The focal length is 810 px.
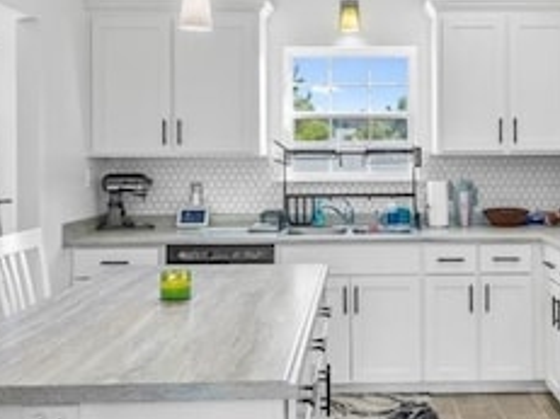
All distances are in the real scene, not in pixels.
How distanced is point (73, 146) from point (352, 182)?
1.71 meters

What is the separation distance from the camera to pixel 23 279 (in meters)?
3.17

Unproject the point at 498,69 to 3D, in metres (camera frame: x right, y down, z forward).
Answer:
(1.34, -0.86, 4.75)

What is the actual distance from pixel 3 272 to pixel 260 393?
160cm

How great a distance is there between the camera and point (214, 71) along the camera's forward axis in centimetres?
489

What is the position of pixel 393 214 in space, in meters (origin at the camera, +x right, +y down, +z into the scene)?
(0.71, 0.02, 4.95)

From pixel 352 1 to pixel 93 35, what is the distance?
1.58 meters

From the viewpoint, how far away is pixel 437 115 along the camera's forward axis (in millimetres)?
4811

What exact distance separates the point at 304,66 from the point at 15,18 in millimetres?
1775

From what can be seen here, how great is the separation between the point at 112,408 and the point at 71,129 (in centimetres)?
329

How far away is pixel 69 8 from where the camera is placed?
4.71 meters

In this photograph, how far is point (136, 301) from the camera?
2.69 metres

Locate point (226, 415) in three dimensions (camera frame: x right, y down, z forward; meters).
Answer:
(-0.10, 0.41, 1.70)

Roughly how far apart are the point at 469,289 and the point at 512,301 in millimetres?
257

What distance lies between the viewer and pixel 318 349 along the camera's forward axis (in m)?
2.56

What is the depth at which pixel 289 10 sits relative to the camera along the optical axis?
16.9 feet

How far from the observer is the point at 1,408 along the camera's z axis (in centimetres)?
177

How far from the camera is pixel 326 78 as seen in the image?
519 centimetres
